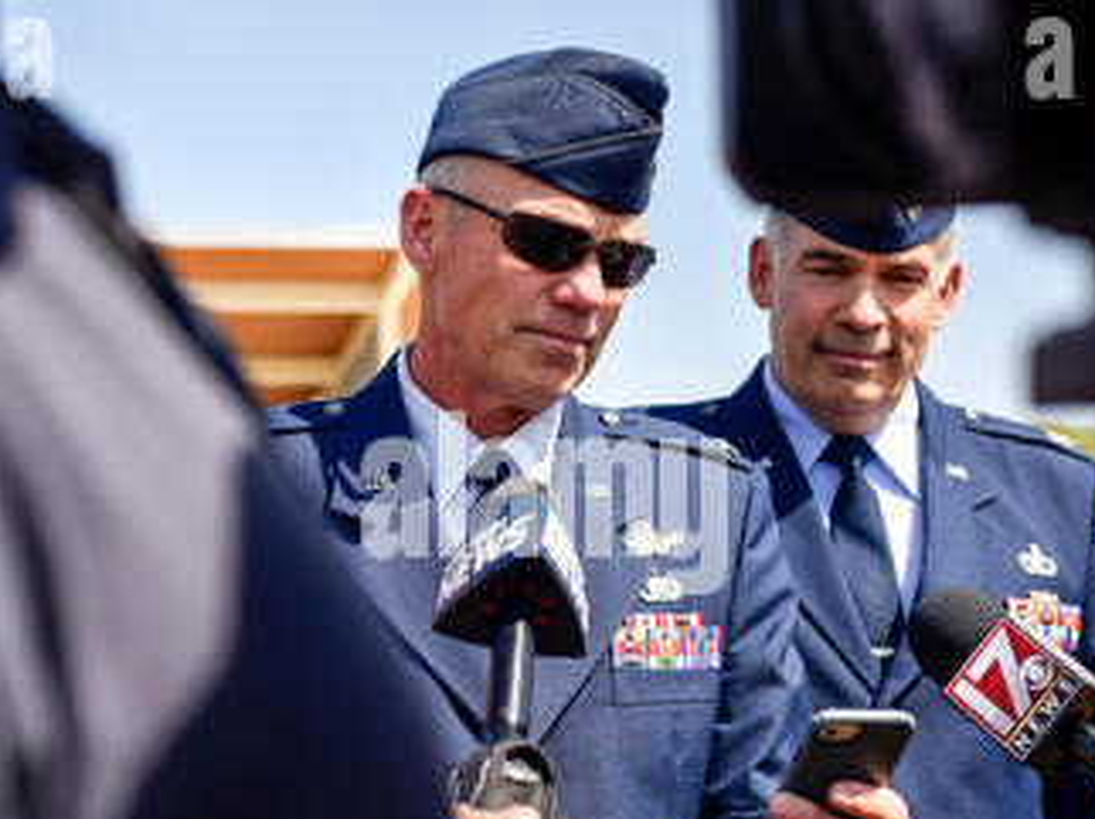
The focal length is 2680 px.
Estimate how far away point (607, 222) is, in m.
2.502
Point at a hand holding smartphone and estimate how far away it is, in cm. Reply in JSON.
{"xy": [838, 762], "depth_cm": 198.4}
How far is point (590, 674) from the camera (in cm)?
230.9
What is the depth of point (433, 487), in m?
2.386
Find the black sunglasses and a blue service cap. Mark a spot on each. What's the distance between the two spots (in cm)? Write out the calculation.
Black sunglasses: at (566, 246), depth ≈ 250.1 cm
Blue service cap: at (559, 124), depth ≈ 248.4 cm
Offset in the image plane ≈ 11.2 cm
Depth offset = 250.1 − 248.4 = 1.7 cm
Distance = √(offset in the image plane² + depth offset²) = √(11.2² + 1.7²) = 11.3 cm
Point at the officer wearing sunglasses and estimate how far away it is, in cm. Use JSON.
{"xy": [651, 572], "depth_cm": 238.2}
